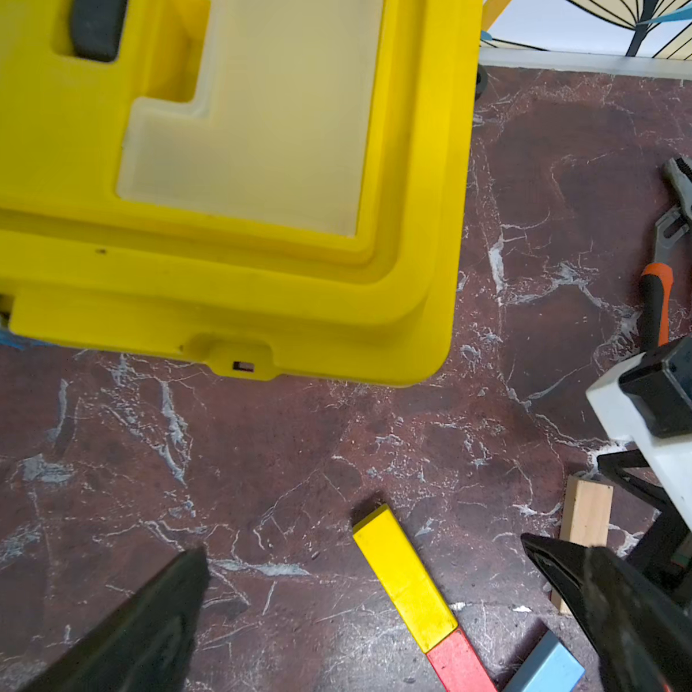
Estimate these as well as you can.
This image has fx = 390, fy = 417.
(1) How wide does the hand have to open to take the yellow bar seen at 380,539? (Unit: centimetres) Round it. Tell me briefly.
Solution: Approximately 3 centimetres.
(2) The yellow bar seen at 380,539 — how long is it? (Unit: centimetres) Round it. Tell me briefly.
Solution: I'd put the yellow bar seen at 380,539 at 9 centimetres.
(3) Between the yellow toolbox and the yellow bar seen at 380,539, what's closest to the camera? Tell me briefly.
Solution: the yellow toolbox
